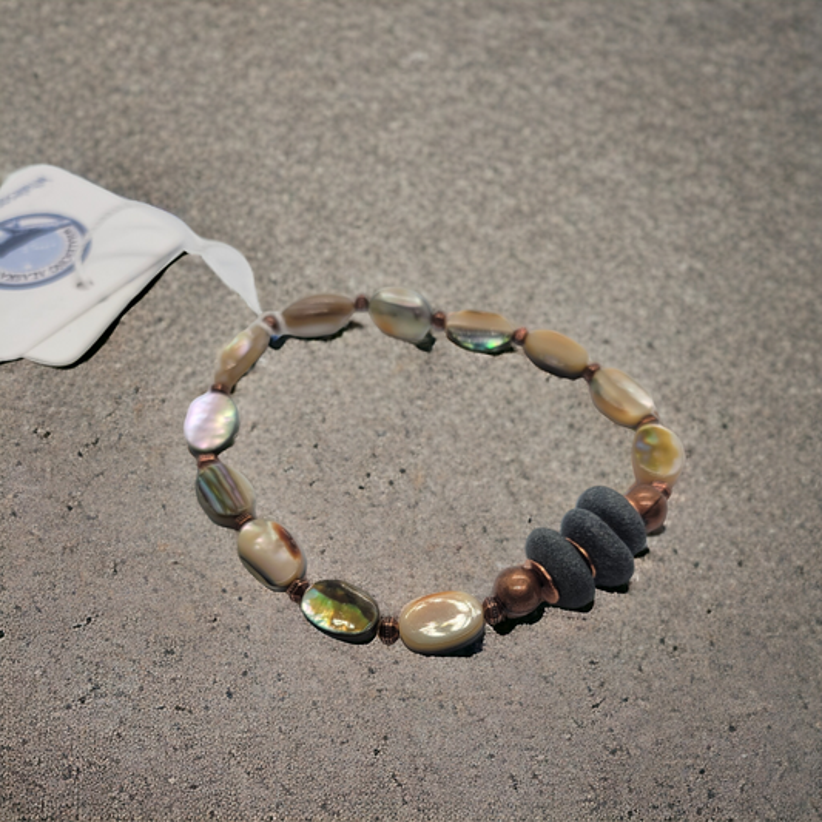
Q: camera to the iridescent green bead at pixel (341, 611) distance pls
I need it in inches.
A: 6.4 in
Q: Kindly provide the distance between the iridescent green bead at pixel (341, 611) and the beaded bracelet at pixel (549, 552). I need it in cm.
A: 3.0 cm
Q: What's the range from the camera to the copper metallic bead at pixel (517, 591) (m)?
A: 0.163 m
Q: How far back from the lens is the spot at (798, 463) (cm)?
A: 18.3 cm
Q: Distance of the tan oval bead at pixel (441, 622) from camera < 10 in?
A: yep
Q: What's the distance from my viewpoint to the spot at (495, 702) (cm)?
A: 16.3 cm
